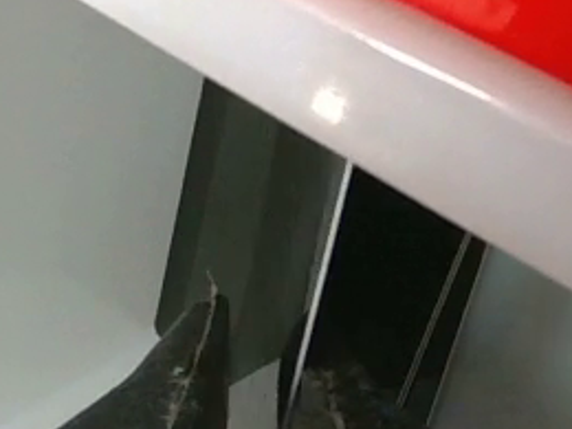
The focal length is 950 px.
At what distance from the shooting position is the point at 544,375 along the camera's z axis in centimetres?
14.9

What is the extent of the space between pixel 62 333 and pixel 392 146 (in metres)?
0.12

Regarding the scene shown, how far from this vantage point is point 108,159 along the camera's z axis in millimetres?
153

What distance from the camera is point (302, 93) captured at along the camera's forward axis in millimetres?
65

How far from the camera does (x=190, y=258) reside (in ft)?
0.59

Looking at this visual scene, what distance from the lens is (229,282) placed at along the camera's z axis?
0.577 ft

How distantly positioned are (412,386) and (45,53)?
79 millimetres

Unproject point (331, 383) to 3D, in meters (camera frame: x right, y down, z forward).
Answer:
(0.006, 0.021, 0.117)

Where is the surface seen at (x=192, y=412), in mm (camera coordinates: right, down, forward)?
(-11, 24, 114)

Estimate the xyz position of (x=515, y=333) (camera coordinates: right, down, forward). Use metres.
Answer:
(0.036, 0.019, 0.150)

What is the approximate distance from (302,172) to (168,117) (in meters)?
0.03

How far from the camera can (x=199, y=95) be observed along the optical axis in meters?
0.17

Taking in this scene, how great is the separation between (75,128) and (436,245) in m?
0.06

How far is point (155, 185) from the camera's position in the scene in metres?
0.17

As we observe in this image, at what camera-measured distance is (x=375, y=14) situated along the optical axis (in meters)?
0.06

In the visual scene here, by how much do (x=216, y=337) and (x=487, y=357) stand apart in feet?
0.15

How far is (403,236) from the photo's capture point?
0.473ft
